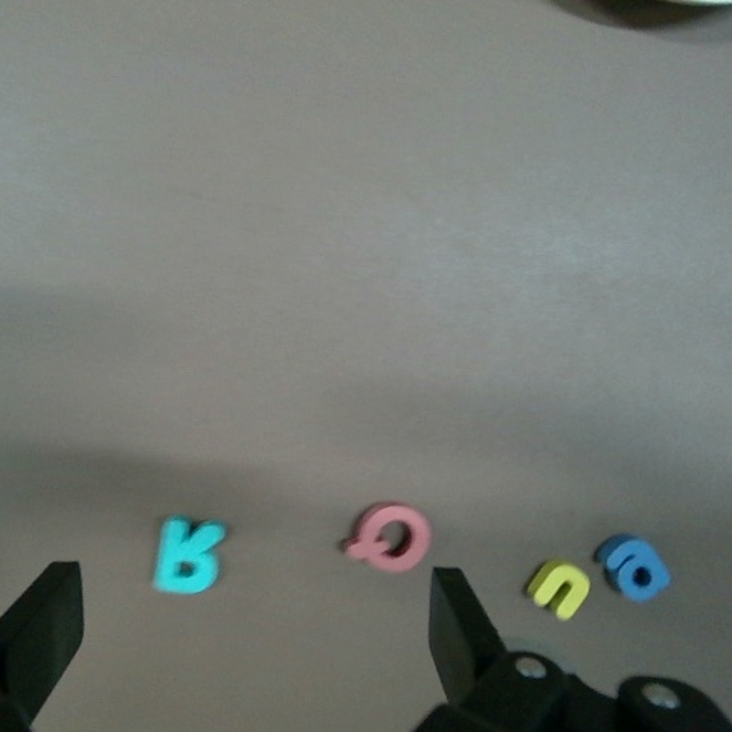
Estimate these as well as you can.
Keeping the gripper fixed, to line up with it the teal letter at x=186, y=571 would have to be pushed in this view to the right.
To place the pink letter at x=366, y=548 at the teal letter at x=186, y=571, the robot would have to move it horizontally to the left in the image.
